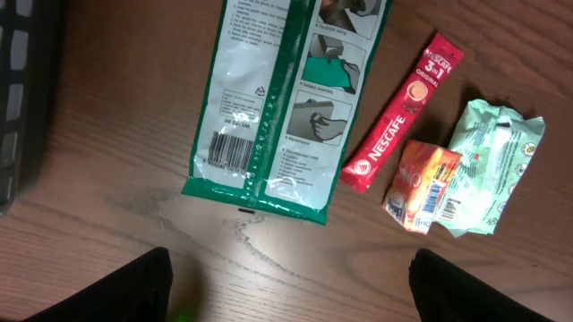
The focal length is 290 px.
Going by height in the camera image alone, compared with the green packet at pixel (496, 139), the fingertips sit lower.
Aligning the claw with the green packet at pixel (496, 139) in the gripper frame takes 18.9 cm to the right and 2.5 cm down.
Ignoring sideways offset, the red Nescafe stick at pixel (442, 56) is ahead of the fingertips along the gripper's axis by 20.0 cm.
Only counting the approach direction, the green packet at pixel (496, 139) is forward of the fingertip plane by 17.4 cm.
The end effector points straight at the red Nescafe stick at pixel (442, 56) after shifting 13.6 cm to the right and 4.3 cm up.
